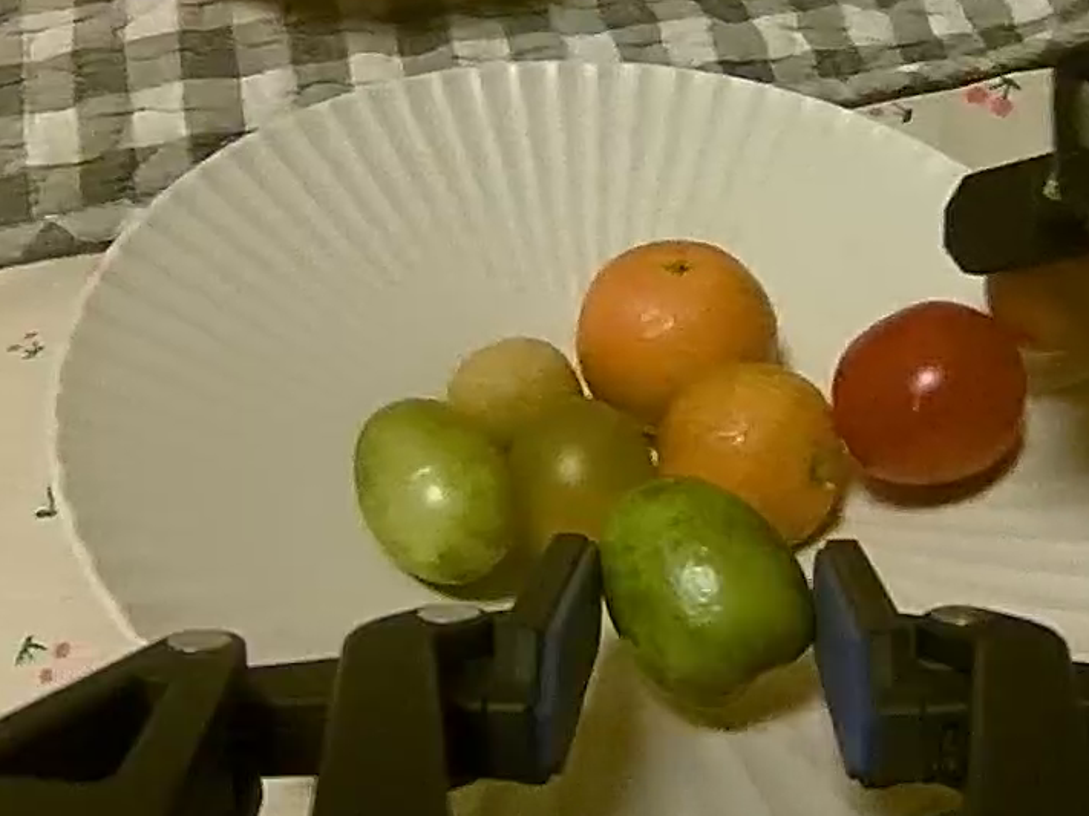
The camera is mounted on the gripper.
Input: How wide is the green fruit at x=437, y=499, for grasping purposes?
Output: 0.025 m.
